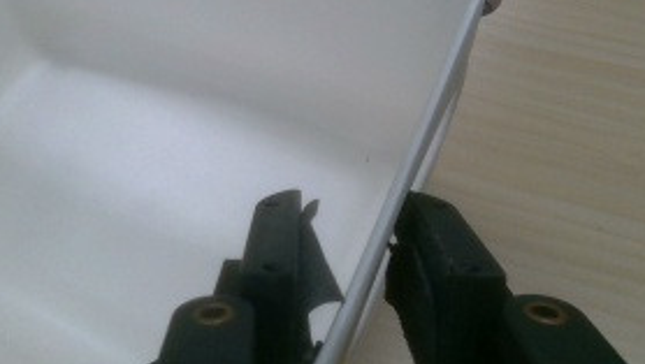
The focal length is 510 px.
Input: Give the depth of the point at (175,107) relative to the camera. Use cm. Reply in plain English.
Output: About 27.2 cm from the camera.
Input: How much more remote from the camera is the point at (479,98) than the point at (73,341) (cm)? Reply in plain English.
Output: The point at (479,98) is farther by 6.7 cm.
Input: i need the depth for the point at (196,135)
Use cm. Reply in plain English.
Output: Roughly 26.3 cm.
